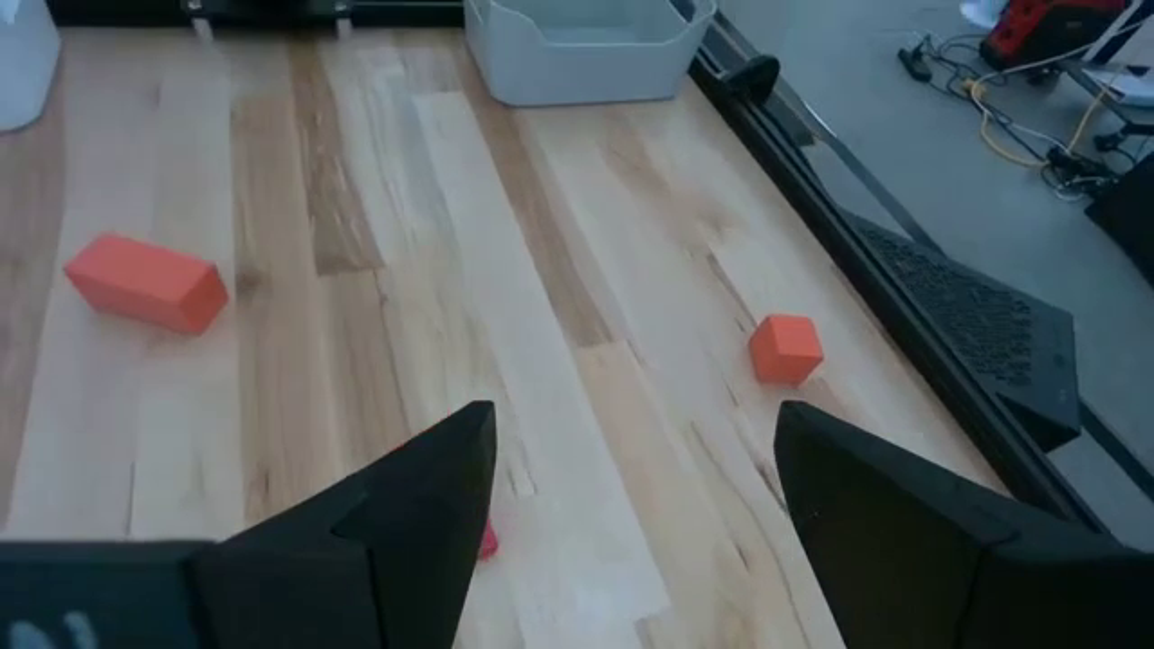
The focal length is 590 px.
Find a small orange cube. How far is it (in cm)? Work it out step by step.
Location: (787, 348)
Edge pixels: (749, 350), (821, 350)
Span in pixels = 821 - 749 = 72 px
Real span ~ 4.2 cm
Distance from the camera = focal length * real span / span in pixels = 590 * 4.2 / 72 = 34.4 cm
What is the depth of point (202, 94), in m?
0.430
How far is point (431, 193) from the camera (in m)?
0.410
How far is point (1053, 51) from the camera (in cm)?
283.7
